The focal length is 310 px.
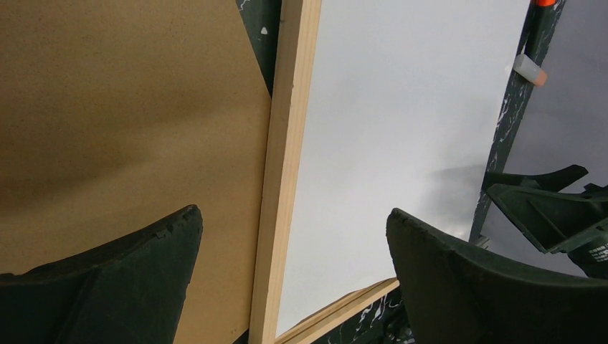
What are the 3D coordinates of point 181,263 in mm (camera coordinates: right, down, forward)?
(-46, 35, 122)

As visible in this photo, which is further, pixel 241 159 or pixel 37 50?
pixel 241 159

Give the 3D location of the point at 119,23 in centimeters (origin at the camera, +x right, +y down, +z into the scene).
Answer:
(-8.3, -7.1, 14.3)

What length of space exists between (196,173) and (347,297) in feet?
0.839

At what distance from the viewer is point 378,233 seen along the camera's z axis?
1.151ft

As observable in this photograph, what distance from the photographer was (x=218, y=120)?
0.194 metres

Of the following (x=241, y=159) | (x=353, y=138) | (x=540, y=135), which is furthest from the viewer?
(x=540, y=135)

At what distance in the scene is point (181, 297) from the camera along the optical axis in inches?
4.86

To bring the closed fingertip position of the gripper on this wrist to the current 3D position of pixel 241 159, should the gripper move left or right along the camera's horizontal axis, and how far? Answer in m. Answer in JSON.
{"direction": "left", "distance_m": 0.037}

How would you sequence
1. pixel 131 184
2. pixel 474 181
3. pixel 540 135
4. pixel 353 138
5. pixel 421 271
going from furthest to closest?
pixel 540 135 > pixel 474 181 > pixel 353 138 > pixel 131 184 > pixel 421 271

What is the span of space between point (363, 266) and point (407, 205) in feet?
0.289

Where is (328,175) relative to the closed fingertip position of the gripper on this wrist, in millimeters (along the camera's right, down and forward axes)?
(27, -18, 114)

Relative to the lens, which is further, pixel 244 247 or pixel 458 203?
pixel 458 203

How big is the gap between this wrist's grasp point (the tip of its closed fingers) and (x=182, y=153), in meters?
0.083

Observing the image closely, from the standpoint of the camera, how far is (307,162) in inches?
9.50

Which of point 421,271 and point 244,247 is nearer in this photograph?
point 421,271

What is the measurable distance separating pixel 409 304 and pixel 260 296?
0.166 meters

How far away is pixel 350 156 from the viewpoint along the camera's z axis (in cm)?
27.3

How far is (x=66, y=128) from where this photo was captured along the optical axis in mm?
145

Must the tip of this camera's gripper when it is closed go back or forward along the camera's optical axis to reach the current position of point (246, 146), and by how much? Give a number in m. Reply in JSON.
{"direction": "forward", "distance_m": 0.065}

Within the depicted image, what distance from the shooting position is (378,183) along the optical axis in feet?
1.027

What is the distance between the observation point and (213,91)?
0.606 ft

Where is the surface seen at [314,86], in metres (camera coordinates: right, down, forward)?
(0.011, -0.063, 0.220)

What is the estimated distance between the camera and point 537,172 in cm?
60.3

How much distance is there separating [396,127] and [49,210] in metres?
0.270

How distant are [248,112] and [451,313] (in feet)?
0.533

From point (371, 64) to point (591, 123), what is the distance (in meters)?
0.528
